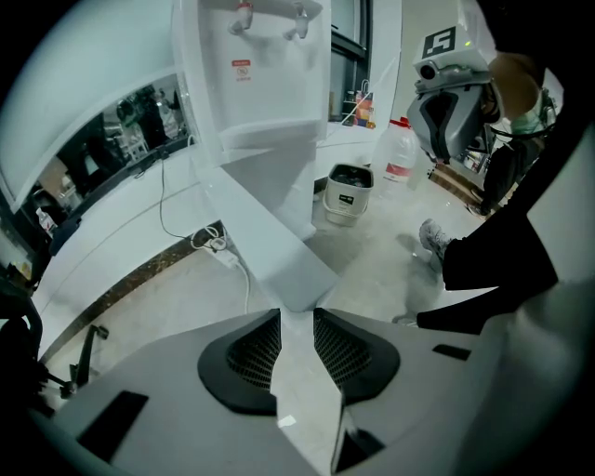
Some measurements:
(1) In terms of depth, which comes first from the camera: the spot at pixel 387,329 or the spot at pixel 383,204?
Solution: the spot at pixel 387,329
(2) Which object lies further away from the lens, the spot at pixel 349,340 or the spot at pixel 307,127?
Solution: the spot at pixel 307,127
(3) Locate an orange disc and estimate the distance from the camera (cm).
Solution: The camera can't see the orange disc from here.
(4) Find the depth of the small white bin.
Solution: 53.5 centimeters
